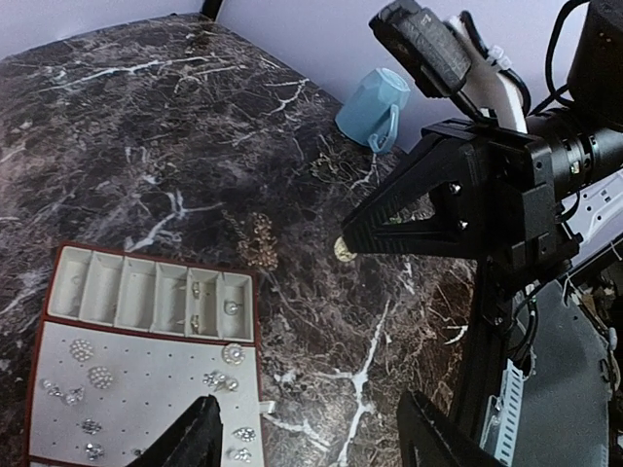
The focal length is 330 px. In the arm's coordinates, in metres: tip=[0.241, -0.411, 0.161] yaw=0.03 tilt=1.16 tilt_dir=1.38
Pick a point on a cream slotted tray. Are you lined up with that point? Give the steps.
Cream slotted tray: at (159, 321)
Where the gripper would land if lowered straight down: (214, 437)
Gap right in the picture: about -0.051 m
Gap up in the picture: about 0.071 m
Picture right, in the arm's axes = (cos(yaw), sin(yaw)) = (cos(0.03), sin(0.03)) = (1.000, 0.030)
Picture up, in the arm's axes = (-sin(yaw), cos(yaw)) = (-0.030, 1.000)
Move = gap right * picture right + gap up * picture up = -0.051 * (1.000, 0.030) + 0.071 * (-0.030, 1.000) = (-0.053, 0.069) m
Goal = tip + move = (0.241, -0.411) + (-0.053, 0.069) = (0.188, -0.342) m
Distance to move = sqrt((-0.053)^2 + 0.069^2) = 0.087 m
Lined up (within 0.02 m)? 0.087 >= 0.02, so no
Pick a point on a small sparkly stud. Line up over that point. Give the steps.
Small sparkly stud: at (100, 377)
Where the gripper would land if lowered straight down: (214, 437)
Gap right in the picture: about -0.079 m
Gap up in the picture: about 0.020 m
Picture right, in the arm's axes = (cos(yaw), sin(yaw)) = (cos(0.03), sin(0.03)) = (1.000, 0.030)
Picture up, in the arm's axes = (-sin(yaw), cos(yaw)) = (-0.030, 1.000)
Move = gap right * picture right + gap up * picture up = -0.079 * (1.000, 0.030) + 0.020 * (-0.030, 1.000) = (-0.080, 0.018) m
Goal = tip + move = (0.241, -0.411) + (-0.080, 0.018) = (0.161, -0.393) m
Distance to move = sqrt((-0.080)^2 + 0.018^2) = 0.082 m
Already lined up (within 0.02 m)? 0.082 >= 0.02, so no
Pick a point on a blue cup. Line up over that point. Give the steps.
Blue cup: at (366, 119)
Where the gripper would land if lowered straight down: (214, 437)
Gap right in the picture: about 0.148 m
Gap up in the picture: about 0.413 m
Picture right, in the arm's axes = (cos(yaw), sin(yaw)) = (cos(0.03), sin(0.03)) = (1.000, 0.030)
Picture up, in the arm's axes = (-sin(yaw), cos(yaw)) = (-0.030, 1.000)
Move = gap right * picture right + gap up * picture up = 0.148 * (1.000, 0.030) + 0.413 * (-0.030, 1.000) = (0.136, 0.417) m
Goal = tip + move = (0.241, -0.411) + (0.136, 0.417) = (0.377, 0.006) m
Distance to move = sqrt(0.136^2 + 0.417^2) = 0.439 m
Already lined up (within 0.02 m)? 0.439 >= 0.02, so no
